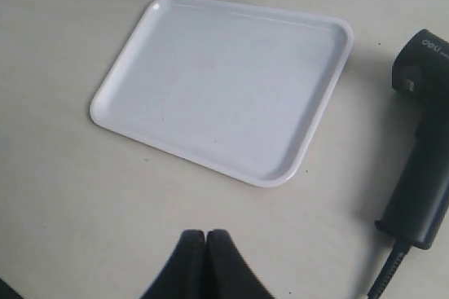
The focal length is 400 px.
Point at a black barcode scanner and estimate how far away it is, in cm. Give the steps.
Pixel: (429, 65)
Endpoints: (414, 246), (437, 37)
Apparent size = √((437 − 414)² + (246 − 37)²) = 210 px
Actual size ≈ 15.8 cm
Distance = focal length × actual size / apparent size = 400 × 15.8 / 210 = 30.1 cm
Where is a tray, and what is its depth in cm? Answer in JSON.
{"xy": [223, 85], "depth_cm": 43.8}
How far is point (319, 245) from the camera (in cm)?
34.0
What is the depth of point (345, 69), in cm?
39.7
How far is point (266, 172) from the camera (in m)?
0.381
